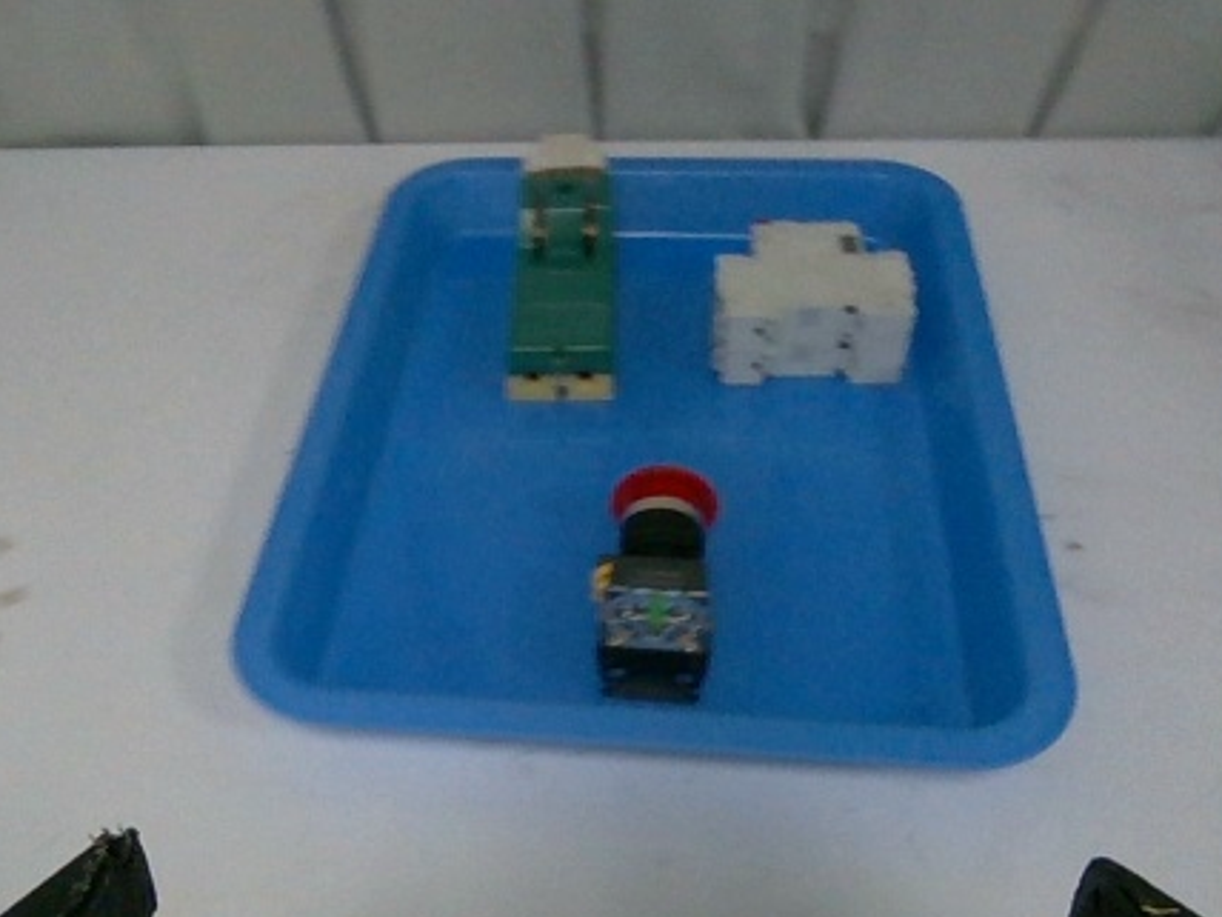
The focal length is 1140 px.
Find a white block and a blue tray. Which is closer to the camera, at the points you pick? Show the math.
White block: at (812, 312), depth ≈ 46.5 cm
Blue tray: at (349, 624), depth ≈ 42.0 cm
Comparison: 42.0 < 46.5
Closer: blue tray
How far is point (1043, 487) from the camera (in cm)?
43.1
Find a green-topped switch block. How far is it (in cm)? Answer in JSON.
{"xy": [563, 307], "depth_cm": 49.0}
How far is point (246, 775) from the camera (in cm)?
37.7
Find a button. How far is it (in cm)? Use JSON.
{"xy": [663, 575], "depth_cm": 37.8}
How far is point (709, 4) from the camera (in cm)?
52.7
